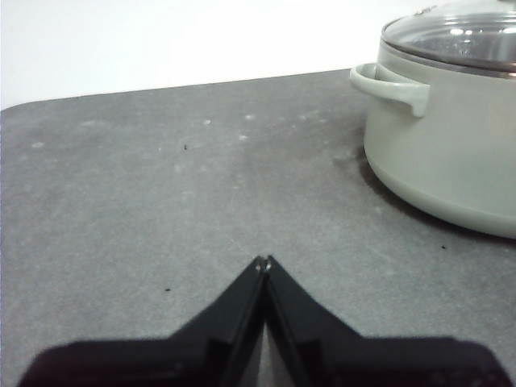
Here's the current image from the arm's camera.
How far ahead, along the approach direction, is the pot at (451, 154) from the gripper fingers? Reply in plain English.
Something like 15.5 cm.
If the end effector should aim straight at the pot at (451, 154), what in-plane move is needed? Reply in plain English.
13.5 cm to the right and 0.5 cm up.
